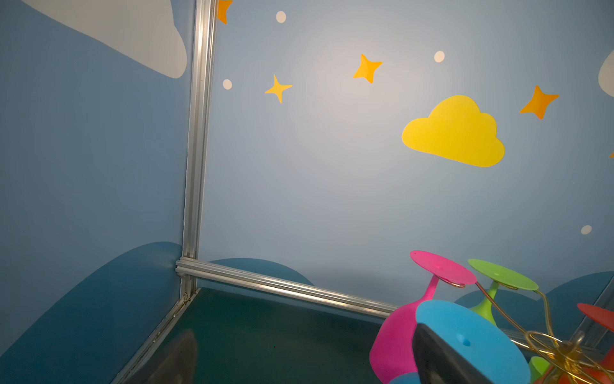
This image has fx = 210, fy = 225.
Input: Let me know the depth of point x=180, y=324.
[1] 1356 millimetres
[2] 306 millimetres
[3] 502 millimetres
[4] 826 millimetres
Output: 3
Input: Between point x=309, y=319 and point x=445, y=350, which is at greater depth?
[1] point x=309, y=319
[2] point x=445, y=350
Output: 1
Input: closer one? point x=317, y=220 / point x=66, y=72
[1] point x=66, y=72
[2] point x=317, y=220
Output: 1
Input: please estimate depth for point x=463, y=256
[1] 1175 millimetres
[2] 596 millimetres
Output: 2
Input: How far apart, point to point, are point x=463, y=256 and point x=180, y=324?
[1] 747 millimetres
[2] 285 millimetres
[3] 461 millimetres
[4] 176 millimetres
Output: 1
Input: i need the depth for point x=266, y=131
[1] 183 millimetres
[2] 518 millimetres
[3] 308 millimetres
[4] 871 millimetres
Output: 2
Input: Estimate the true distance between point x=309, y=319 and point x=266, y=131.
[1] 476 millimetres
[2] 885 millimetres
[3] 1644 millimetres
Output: 1
